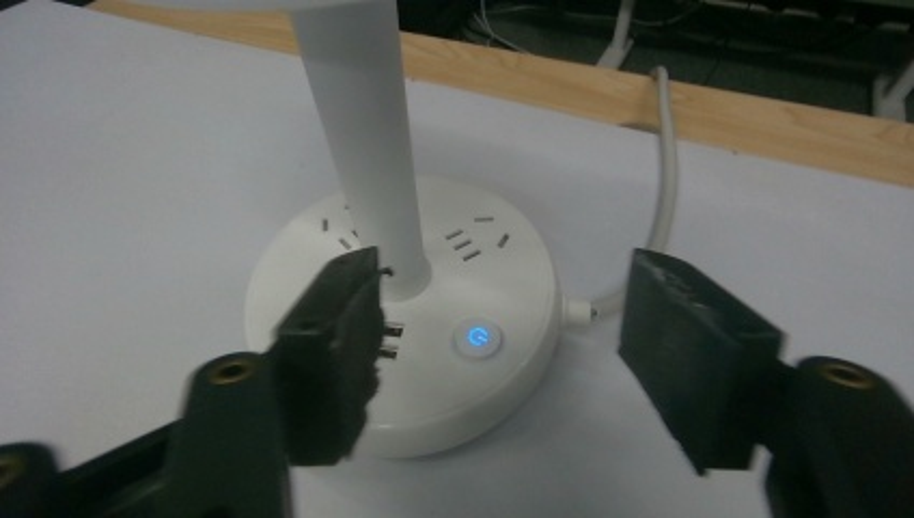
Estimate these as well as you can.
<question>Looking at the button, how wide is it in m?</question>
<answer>about 0.016 metres</answer>
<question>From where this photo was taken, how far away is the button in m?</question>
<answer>about 0.157 metres</answer>
